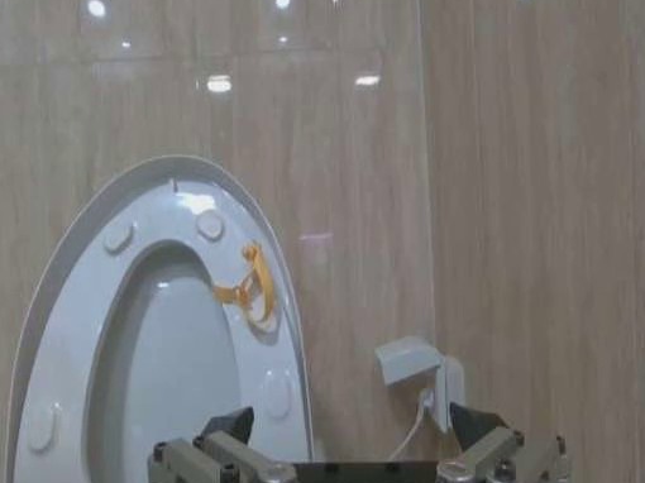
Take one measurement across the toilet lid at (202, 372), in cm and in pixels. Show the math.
Physical span ≈ 36.6 cm
Opposite edges: (14, 374), (305, 371)
Span in pixels = √((305 - 14)² + (374 - 371)²) = 291 px
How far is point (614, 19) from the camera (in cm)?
37.3
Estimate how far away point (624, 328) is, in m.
0.374
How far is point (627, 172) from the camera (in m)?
0.364
